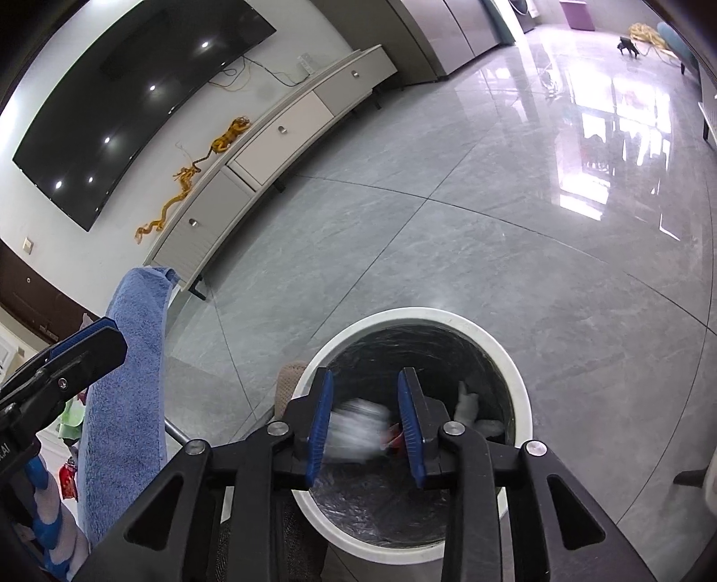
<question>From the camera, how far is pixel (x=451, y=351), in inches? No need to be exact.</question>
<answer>Somewhere near 11 in.</answer>
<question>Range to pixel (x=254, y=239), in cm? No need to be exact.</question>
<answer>Close to 125 cm.</answer>
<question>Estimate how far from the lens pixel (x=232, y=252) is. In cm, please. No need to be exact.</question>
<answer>I'd say 134 cm.</answer>
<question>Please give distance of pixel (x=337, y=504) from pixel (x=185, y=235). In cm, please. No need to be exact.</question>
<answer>Around 131 cm.</answer>
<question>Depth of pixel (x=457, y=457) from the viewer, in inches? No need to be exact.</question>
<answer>Close to 3 in.</answer>
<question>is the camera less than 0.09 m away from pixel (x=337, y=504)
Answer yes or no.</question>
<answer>No.</answer>
